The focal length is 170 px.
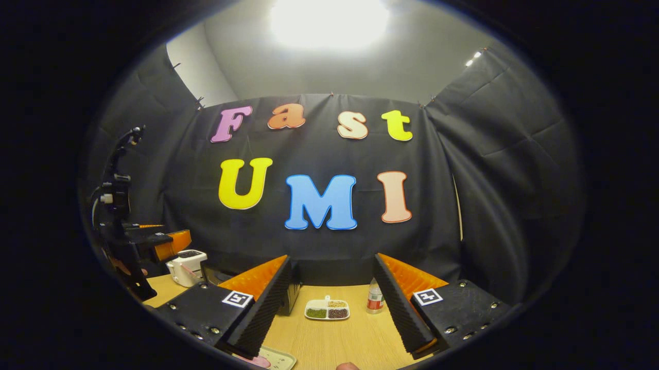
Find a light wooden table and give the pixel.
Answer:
(329,334)

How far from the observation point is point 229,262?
67.7cm

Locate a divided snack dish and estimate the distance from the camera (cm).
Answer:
(327,310), 43.5 cm

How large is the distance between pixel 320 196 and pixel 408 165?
52.9 centimetres

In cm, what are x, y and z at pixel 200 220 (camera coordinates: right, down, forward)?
(-76.1, 20.8, 72.3)

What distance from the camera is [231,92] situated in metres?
2.006

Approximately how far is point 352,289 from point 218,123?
4.769ft

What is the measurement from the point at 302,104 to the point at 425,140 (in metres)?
0.863

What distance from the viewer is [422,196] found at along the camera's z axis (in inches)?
31.89

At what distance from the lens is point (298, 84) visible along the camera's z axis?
2095 mm

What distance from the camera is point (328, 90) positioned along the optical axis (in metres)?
2.238

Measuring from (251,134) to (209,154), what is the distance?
0.324 metres

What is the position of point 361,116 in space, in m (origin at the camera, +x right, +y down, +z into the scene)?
(0.197, -0.530, 0.959)

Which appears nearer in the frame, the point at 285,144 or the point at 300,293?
the point at 300,293

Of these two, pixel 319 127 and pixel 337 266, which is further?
pixel 319 127

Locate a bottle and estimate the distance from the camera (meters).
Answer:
[375,298], 0.412 meters

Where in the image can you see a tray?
(273, 358)

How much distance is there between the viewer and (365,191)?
803mm

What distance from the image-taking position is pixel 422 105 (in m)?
1.035

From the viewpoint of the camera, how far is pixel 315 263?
0.700 metres
